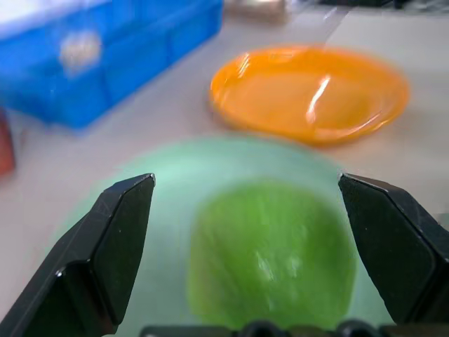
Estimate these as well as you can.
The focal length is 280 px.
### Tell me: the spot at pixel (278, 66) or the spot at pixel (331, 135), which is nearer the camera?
the spot at pixel (331, 135)

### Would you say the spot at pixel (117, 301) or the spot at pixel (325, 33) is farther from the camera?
the spot at pixel (325, 33)

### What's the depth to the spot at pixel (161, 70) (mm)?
~377mm

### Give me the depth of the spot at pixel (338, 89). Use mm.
~314mm

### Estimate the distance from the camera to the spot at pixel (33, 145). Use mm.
~290mm

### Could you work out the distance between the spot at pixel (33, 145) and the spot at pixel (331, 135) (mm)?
~295mm

